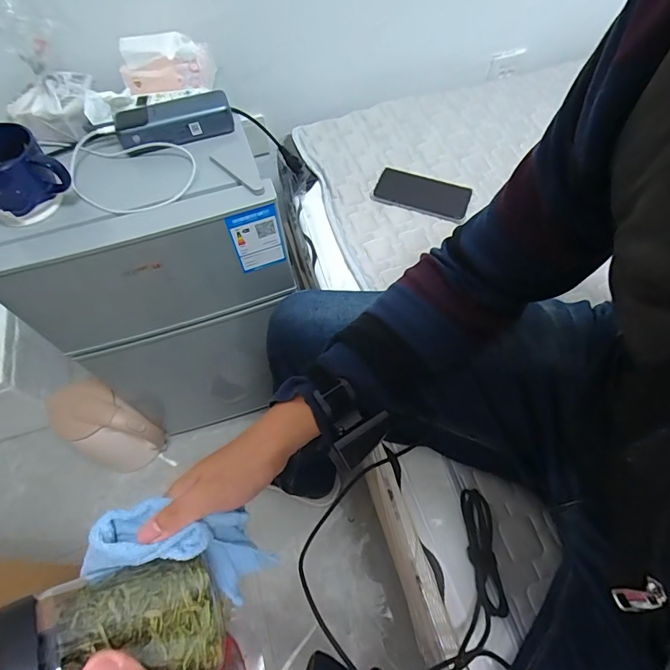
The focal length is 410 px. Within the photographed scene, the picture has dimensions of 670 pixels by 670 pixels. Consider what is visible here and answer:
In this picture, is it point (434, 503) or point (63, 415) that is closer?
point (434, 503)

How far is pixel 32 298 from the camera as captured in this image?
1.747ft

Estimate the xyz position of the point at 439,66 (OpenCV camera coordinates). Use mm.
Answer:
(238, -611, 935)

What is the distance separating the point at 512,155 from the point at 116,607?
2.798 ft

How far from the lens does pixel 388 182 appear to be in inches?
28.67

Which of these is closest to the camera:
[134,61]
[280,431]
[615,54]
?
[615,54]

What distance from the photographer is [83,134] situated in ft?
1.997

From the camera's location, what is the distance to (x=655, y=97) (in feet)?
0.692

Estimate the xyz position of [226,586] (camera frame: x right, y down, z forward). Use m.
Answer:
(-0.100, 0.230, 0.376)

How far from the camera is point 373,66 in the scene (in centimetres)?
88.3

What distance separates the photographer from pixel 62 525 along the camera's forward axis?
0.981 meters

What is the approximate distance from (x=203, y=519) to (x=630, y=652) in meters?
0.364

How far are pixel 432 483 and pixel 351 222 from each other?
0.426 meters

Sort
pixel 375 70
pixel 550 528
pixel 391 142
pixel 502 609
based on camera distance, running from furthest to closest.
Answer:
pixel 375 70
pixel 391 142
pixel 550 528
pixel 502 609

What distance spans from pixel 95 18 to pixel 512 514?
102.5cm

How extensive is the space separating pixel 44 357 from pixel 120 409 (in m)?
0.294

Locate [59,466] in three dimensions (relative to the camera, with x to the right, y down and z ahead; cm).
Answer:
(-65.0, 31.1, 96.9)

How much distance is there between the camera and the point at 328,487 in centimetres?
90.6

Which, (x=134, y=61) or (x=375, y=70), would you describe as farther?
(x=375, y=70)

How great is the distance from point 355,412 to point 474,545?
0.710 ft

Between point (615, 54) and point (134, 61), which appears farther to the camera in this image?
point (134, 61)

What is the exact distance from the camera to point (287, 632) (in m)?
1.056

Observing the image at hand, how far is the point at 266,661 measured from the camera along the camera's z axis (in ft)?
3.309
